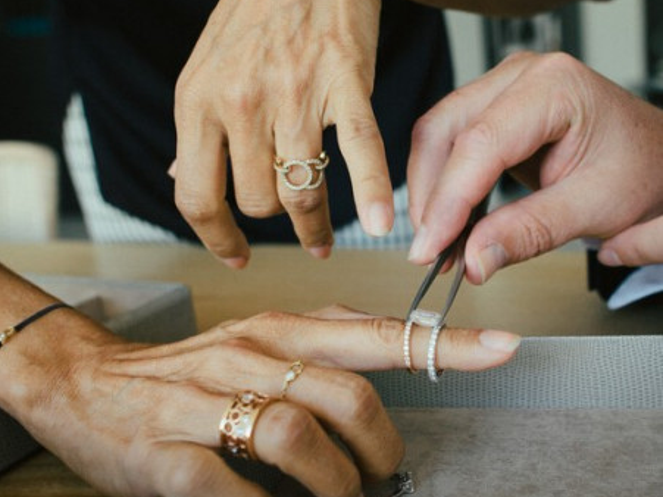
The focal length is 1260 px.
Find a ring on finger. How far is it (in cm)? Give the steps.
Pixel: (431, 341)
Edge pixels: (422, 310), (434, 383)
Apparent size = √((434 − 422)² + (383 − 310)²) = 74 px
True size ≈ 2.6 cm
Distance = focal length × true size / apparent size = 1260 × 2.6 / 74 = 44.3 cm
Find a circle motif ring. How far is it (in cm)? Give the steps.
Pixel: (306, 166)
Edge pixels: (278, 172), (325, 168)
Apparent size = √((325 − 278)² + (172 − 168)²) = 47 px
True size ≈ 1.8 cm
Distance = focal length × true size / apparent size = 1260 × 1.8 / 47 = 48.3 cm
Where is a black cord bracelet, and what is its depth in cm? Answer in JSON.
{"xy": [8, 337], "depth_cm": 49.5}
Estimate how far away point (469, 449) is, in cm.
43.9
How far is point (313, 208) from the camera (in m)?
0.503
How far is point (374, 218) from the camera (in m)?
0.468
